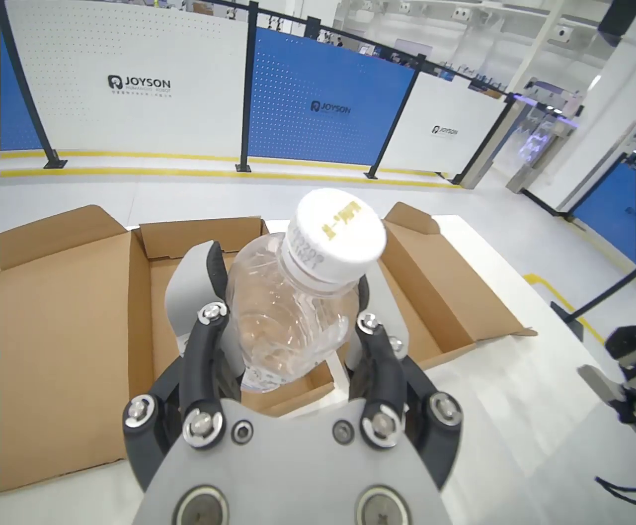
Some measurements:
The white cap at (x=337, y=233) and the surface at (x=395, y=11) are three hundred twenty-two centimetres apart.
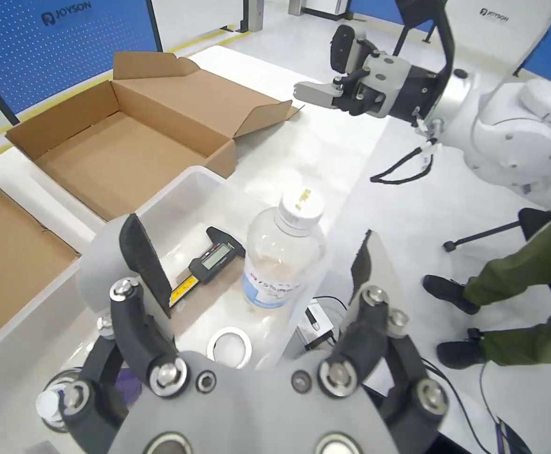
The surface at (x=103, y=207) and the surface at (x=407, y=223) are one hundred forty-eight centimetres apart.
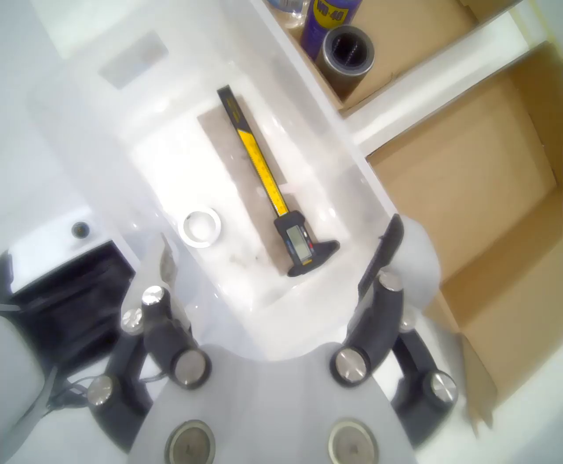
The black cylinder at (x=346, y=52) and the yellow-and-black digital caliper at (x=262, y=175) are fifteen centimetres apart.
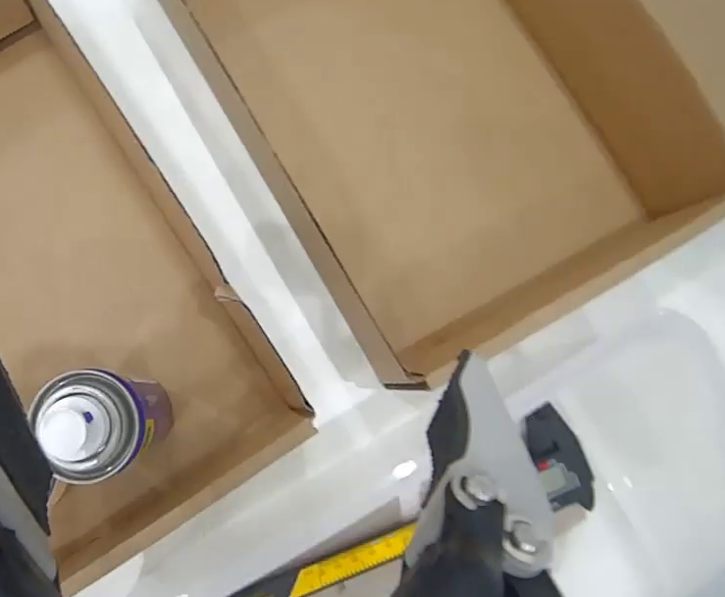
The surface at (x=461, y=576) and the surface at (x=320, y=211) are twenty-four centimetres apart.
